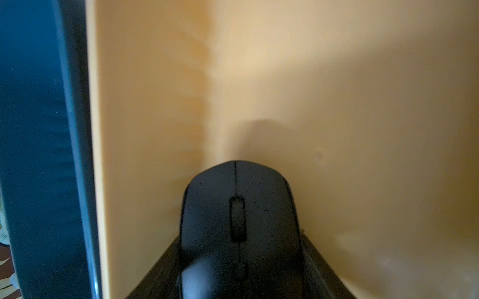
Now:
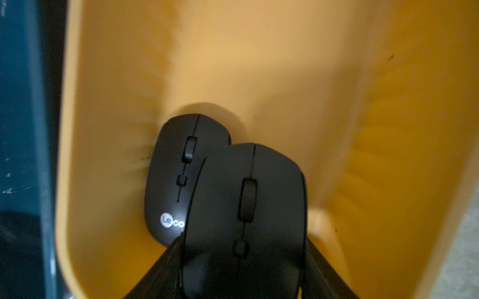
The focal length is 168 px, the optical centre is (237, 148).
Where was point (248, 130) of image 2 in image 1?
[302, 176]
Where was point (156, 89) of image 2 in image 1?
[190, 134]
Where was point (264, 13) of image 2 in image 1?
[316, 12]
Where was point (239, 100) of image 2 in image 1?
[287, 136]
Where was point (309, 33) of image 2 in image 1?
[401, 19]
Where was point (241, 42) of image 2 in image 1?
[284, 60]
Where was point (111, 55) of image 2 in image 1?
[133, 117]
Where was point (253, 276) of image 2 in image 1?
moved
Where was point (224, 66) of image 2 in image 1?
[264, 95]
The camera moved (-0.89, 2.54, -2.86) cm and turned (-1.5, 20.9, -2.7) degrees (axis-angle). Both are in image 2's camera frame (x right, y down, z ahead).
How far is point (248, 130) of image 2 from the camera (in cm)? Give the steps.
Match in image 1: (302, 176)
Lens distortion: small
Corrected for the turn = (302, 176) rotated by (1.5, -20.9, 2.7) degrees = (236, 171)
Disparity in y = 171 - 130 = 41 px
Pixels from centre = 171 - 148 = 23 px
Depth = (focal length * move down - pixels from centre * move ahead) / disparity = (168 * 2.54 - 23 * (-2.86)) / 41 = (426.72 - (-65.78)) / 41 = 492.5 / 41 = 12.0 cm
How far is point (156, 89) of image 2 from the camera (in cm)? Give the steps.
Match in image 1: (190, 134)
Lens distortion: small
Corrected for the turn = (190, 134) rotated by (1.5, -20.9, 2.7) degrees = (113, 122)
Disparity in x = 113 - 156 = -43 px
Pixels from centre = 113 - 237 = -124 px
Depth = (focal length * move right - pixels from centre * move ahead) / disparity = (168 * (-0.89) - (-124) * (-2.86)) / (-43) = (-149.52 - 354.64) / (-43) = -504.16 / (-43) = 11.7 cm
